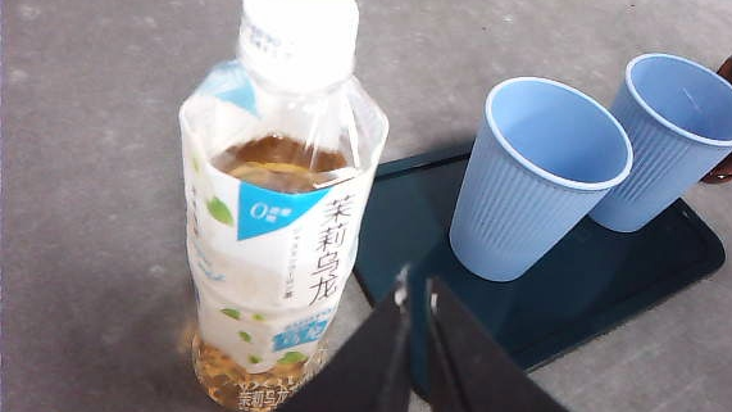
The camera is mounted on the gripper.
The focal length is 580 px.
- Is the tray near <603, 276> less than 10 centimetres away from the gripper tips or not?
[A] Yes
[B] No
- B
- Range to the cup near <551, 150>?
[A] 21 centimetres
[B] 36 centimetres
- B
- What's the sideways correction so the jaws line up with the cup near <551, 150>?
[A] 8 centimetres to the right
[B] 8 centimetres to the left
- A
